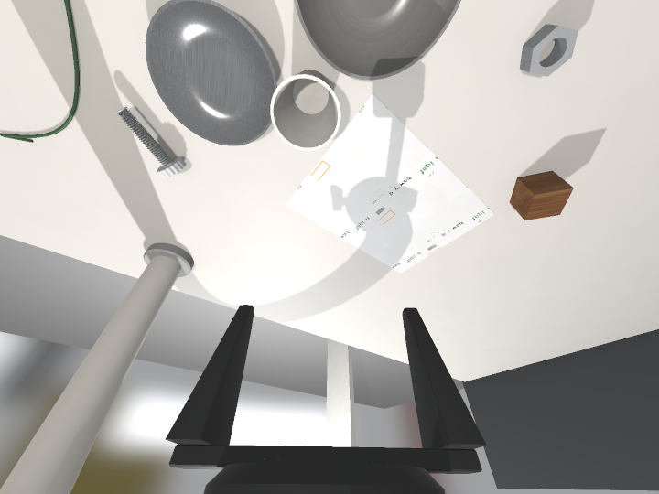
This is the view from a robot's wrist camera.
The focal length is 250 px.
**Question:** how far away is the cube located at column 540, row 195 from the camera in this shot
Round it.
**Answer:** 0.34m

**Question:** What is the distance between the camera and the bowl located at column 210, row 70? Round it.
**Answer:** 0.28m

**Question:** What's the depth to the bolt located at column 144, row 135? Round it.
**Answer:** 0.32m

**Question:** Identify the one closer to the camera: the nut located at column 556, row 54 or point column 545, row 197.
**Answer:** The nut located at column 556, row 54

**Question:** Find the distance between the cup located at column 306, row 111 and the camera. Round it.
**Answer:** 0.31m

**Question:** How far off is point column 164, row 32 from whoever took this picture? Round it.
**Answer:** 0.25m

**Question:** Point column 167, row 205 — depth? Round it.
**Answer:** 0.43m

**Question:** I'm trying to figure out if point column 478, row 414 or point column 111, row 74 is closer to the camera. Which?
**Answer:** Point column 111, row 74

